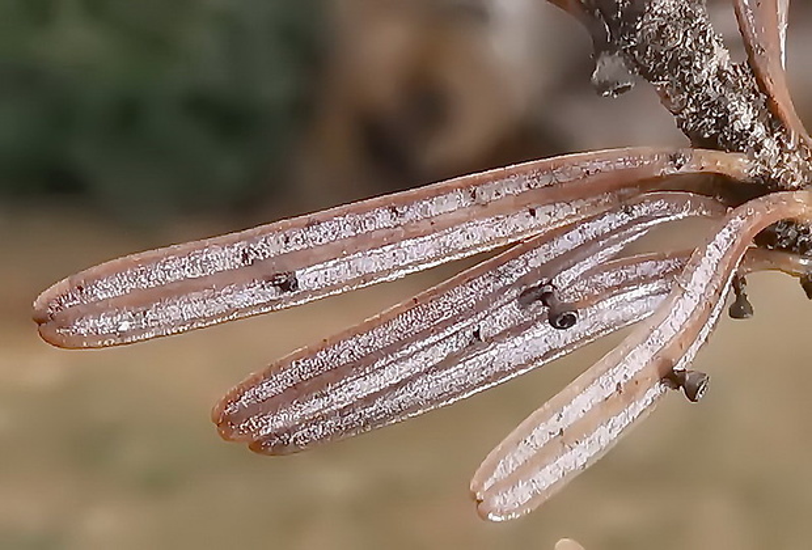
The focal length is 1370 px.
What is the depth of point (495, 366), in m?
0.034
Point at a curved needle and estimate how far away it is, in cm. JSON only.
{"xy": [349, 248], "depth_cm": 3.0}
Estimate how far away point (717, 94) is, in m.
0.032
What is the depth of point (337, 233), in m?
0.030
